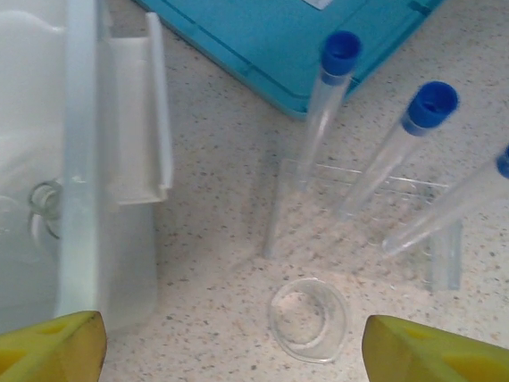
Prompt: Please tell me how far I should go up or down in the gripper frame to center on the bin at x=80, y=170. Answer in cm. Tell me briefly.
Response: It's 2.7 cm up.

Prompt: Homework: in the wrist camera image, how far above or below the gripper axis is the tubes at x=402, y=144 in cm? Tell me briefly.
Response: Moving 2.8 cm up aligns it.

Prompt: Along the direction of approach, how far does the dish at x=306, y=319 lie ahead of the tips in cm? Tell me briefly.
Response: About 13.0 cm.

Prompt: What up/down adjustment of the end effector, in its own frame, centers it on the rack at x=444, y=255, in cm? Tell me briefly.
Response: It's 8.4 cm down.

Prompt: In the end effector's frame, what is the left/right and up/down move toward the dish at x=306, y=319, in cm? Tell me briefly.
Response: You'd move 5.7 cm right and 12.4 cm down.

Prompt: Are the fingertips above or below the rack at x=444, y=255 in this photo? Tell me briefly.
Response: The fingertips appear below the rack at x=444, y=255 in the photo.

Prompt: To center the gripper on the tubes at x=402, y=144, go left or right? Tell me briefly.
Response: I'm going with right.

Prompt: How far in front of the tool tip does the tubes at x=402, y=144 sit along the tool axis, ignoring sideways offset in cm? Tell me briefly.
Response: Approximately 8.3 cm.

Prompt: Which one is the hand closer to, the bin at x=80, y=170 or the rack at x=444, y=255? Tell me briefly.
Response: It would be the bin.

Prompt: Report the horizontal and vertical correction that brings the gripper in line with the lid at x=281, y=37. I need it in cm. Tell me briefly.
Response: Roughly 4.6 cm right and 6.6 cm up.

